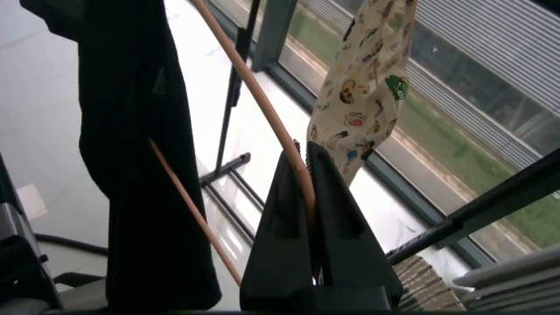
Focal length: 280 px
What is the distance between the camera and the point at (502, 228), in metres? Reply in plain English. The distance from the camera to the point at (502, 228) is 1.26 m.
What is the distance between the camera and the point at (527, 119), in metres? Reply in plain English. The distance from the camera to the point at (527, 119) is 1.11 m.
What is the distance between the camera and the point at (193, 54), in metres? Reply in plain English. The distance from the camera to the point at (193, 54) is 1.80 m.
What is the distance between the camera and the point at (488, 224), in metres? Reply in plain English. The distance from the camera to the point at (488, 224) is 1.20 m.
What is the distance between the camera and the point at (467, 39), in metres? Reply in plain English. The distance from the camera to the point at (467, 39) is 1.15 m.
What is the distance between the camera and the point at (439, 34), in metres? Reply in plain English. The distance from the camera to the point at (439, 34) is 1.21 m.
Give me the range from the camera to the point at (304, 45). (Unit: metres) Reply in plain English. The distance from the camera to the point at (304, 45) is 1.77 m.
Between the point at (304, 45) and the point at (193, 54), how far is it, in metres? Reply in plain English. The 3D distance between the point at (193, 54) and the point at (304, 45) comes to 0.71 m.
